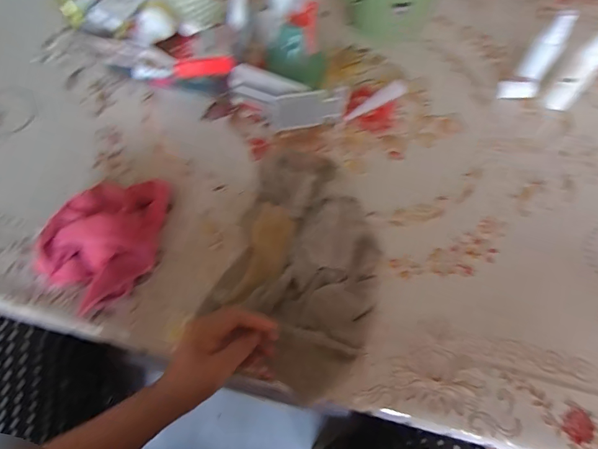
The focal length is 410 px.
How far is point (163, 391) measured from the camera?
379mm

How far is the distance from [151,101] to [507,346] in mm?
566

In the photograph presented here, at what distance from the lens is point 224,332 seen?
0.391m

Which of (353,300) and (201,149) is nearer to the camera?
(353,300)

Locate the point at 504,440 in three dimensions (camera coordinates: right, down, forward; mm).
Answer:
(211, 222, 425)

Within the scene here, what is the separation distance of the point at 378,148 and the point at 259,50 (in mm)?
244

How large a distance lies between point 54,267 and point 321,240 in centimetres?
30.2

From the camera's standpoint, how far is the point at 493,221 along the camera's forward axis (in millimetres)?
530

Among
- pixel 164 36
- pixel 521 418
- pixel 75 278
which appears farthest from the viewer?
pixel 164 36

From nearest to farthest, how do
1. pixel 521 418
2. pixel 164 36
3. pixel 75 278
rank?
pixel 521 418 → pixel 75 278 → pixel 164 36

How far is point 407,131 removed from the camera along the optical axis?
0.587 meters

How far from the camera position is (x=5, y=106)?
22.96 inches

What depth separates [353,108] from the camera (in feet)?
1.927

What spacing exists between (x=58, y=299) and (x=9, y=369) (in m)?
0.110

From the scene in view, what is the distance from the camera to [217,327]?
1.281 feet

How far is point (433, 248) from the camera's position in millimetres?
519

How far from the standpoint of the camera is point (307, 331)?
444 millimetres

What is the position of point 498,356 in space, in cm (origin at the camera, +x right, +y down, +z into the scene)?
(22.2, 14.7, 46.0)

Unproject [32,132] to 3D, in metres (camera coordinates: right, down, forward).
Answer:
(-0.368, -0.127, 0.572)

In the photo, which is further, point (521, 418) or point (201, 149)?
point (201, 149)

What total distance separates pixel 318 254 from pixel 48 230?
30.1 cm

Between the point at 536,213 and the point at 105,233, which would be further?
the point at 536,213

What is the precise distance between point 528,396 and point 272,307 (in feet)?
0.949
